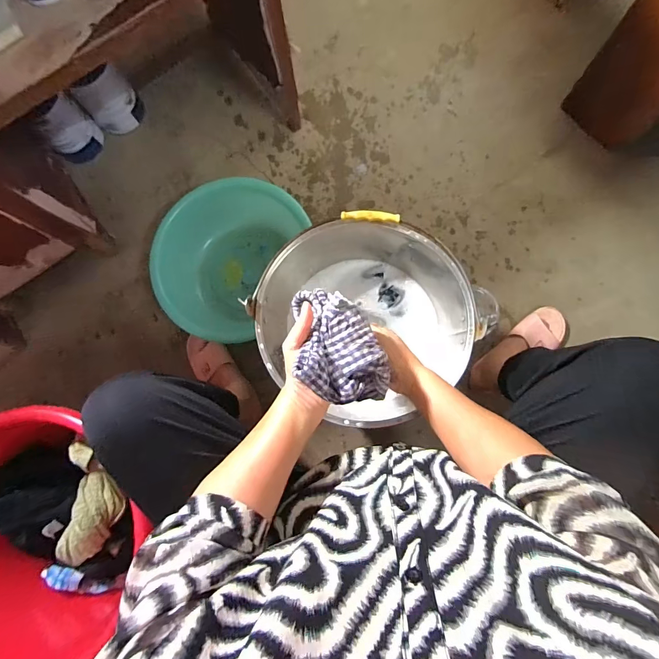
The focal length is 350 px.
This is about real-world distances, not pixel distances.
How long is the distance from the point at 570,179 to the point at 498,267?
0.259 meters

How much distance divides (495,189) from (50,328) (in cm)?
114.9

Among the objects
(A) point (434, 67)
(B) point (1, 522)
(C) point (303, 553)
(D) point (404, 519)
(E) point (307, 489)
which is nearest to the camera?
(C) point (303, 553)

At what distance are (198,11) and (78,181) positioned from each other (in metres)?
0.525

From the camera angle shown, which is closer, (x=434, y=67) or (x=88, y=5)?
(x=88, y=5)

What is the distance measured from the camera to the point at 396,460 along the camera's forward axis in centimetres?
40.6

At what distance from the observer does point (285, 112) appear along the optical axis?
82.2 cm

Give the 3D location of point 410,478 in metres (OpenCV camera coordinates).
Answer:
(0.089, 0.165, 0.384)

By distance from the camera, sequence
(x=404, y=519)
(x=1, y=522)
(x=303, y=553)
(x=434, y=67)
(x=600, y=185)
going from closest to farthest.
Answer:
(x=303, y=553) → (x=404, y=519) → (x=1, y=522) → (x=600, y=185) → (x=434, y=67)

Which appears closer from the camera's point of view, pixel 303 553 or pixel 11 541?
pixel 303 553

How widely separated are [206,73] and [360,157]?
48.6 centimetres

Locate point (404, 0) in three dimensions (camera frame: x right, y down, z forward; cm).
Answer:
(19.8, -86.9, 91.7)

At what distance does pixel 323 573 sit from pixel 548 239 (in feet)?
2.795

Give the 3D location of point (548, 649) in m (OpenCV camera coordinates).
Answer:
(0.133, 0.194, 0.210)

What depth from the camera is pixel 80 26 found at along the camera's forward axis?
501mm

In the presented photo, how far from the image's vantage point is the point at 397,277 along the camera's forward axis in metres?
0.661

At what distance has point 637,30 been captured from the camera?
0.642m

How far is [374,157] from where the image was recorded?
34.26 inches

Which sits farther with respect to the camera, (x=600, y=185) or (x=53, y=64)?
(x=600, y=185)

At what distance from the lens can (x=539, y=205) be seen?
0.822 m

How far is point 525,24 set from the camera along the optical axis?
34.58 inches

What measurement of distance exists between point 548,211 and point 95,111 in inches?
43.64

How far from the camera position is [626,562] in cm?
24.9
